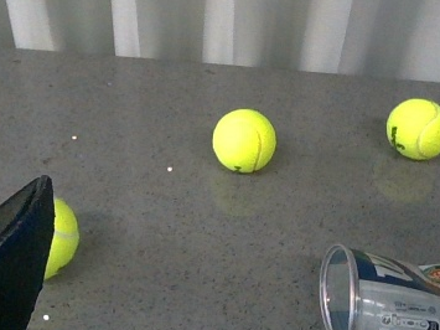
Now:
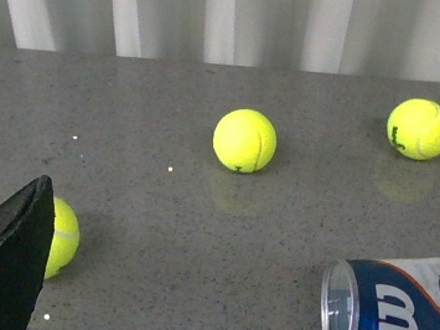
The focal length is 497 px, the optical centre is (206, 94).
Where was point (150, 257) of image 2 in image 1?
[150, 257]
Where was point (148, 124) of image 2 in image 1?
[147, 124]
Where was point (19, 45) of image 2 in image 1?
[17, 45]
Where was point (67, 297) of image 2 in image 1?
[66, 297]
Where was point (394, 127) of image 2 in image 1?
[394, 127]
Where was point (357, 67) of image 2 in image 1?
[356, 67]
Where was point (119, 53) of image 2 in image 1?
[118, 53]
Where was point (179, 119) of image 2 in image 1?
[178, 119]
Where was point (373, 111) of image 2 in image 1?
[373, 111]
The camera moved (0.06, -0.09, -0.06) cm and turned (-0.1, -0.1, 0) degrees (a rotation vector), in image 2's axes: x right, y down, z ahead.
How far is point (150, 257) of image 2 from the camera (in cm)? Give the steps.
Same point in image 1: (150, 257)
Lens distortion: small
Without the rotation = (150, 257) rotated by (0.1, 0.1, 0) degrees = (151, 256)
Shift in x = 151 - 150 = 1 px, too small to triangulate
Depth ~ 44.2 cm
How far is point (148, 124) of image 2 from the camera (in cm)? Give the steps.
Same point in image 1: (147, 124)
Lens distortion: small
Without the rotation = (147, 124) rotated by (0.1, 0.1, 0) degrees = (148, 123)
Shift in y = 123 - 124 = -1 px, too small to triangulate
Depth ~ 61.8 cm
